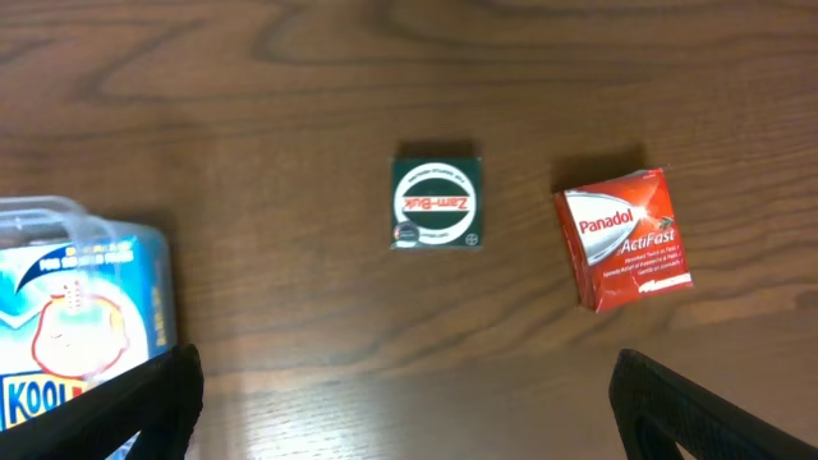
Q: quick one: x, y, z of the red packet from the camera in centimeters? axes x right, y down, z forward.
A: (14.4, -0.6, 28.0)
